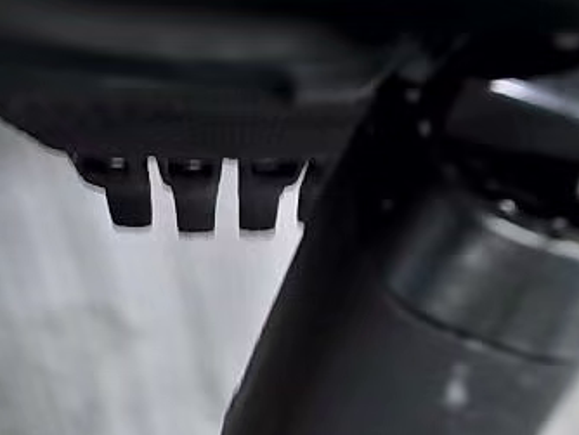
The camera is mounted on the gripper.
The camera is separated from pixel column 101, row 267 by 66 centimetres.
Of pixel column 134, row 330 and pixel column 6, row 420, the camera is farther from pixel column 134, row 330.
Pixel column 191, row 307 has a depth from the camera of 74 centimetres.
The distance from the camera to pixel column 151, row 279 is 71 centimetres.
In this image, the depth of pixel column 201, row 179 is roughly 15 centimetres.
